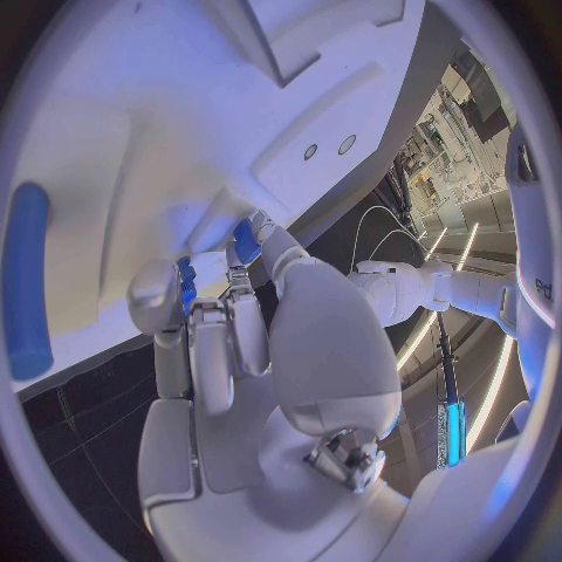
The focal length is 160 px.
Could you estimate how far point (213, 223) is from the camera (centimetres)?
10.4
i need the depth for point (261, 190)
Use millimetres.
120
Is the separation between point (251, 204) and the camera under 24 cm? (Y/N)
Y
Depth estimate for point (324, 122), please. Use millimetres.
82
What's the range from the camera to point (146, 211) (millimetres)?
63
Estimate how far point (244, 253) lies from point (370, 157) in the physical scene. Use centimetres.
25.3
